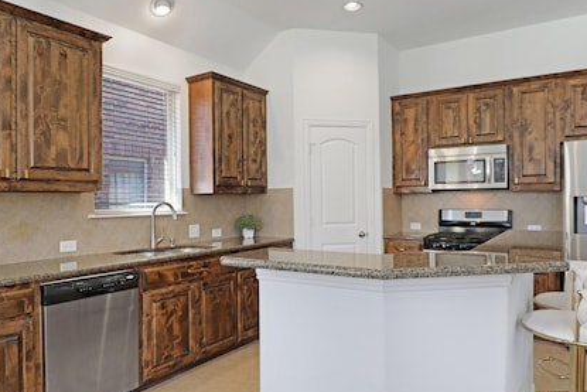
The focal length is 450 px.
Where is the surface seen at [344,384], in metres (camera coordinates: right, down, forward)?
(0.20, 0.76, 1.85)

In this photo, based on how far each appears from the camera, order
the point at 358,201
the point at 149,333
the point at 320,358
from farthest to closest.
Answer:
the point at 358,201 → the point at 149,333 → the point at 320,358

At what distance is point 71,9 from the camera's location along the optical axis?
3.44 meters

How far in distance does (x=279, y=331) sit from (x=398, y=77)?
4486mm

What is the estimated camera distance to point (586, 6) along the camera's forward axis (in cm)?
444

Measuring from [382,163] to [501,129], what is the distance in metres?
1.27

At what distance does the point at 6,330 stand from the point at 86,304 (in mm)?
468

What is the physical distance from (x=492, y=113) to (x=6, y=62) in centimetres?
439

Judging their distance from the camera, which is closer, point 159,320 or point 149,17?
point 159,320

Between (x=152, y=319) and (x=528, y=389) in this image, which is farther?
(x=152, y=319)

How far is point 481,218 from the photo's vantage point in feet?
17.0

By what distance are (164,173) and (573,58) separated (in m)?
4.30

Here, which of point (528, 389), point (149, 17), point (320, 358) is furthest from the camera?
point (149, 17)

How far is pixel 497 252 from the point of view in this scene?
2100 millimetres

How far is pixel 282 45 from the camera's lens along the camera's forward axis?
16.5ft

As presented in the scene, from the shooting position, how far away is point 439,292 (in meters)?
1.79

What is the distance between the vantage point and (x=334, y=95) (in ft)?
16.6

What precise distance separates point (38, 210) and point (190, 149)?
5.33ft

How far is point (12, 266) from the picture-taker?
2.90 metres

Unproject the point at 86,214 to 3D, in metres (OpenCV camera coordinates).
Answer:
(-1.64, 0.15, 3.58)

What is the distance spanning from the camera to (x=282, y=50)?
5.04m

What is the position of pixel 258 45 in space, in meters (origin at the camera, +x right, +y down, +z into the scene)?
(-0.40, -1.67, 5.04)

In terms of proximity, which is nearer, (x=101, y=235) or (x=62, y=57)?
(x=62, y=57)
